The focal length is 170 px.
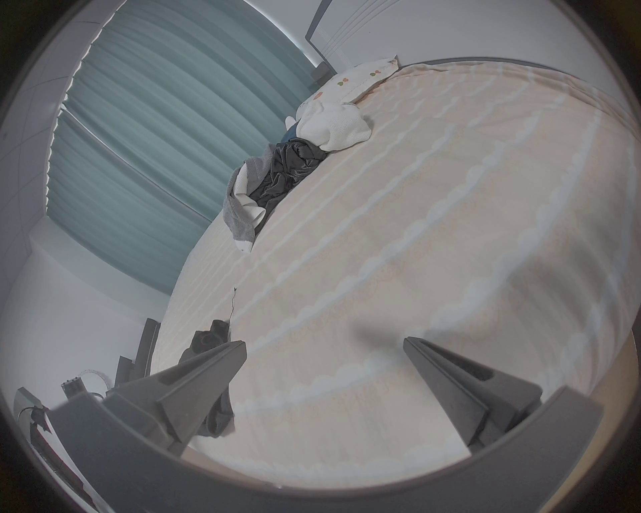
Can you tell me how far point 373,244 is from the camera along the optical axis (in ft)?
0.564

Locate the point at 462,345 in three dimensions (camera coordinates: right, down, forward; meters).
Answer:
(0.090, 0.056, 0.083)

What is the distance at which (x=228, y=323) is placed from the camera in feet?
0.942

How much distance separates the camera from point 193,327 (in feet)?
1.381

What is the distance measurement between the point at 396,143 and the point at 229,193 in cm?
34.4

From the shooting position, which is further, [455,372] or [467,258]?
[467,258]

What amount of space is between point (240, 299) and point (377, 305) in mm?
255

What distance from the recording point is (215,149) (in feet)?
3.937

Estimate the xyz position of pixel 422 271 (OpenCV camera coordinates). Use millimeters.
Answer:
(81, 12, 126)

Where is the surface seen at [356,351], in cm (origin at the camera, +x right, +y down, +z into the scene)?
(2.9, 7.7, 12.9)

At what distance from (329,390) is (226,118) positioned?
172.2cm

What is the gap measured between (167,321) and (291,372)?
1.178m

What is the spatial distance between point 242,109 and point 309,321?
1.641m

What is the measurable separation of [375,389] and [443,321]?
0.068 metres

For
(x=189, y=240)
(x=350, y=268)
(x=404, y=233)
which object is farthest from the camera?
(x=189, y=240)

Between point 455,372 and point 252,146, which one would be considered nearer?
point 455,372

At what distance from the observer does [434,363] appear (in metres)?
0.061

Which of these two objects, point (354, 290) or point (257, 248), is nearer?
point (354, 290)

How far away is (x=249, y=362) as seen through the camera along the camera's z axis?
202 millimetres

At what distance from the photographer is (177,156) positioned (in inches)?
44.09

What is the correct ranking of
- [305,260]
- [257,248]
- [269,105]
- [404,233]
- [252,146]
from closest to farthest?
1. [404,233]
2. [305,260]
3. [257,248]
4. [269,105]
5. [252,146]

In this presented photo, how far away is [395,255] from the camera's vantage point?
0.490 feet

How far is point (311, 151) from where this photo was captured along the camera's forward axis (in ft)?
1.157
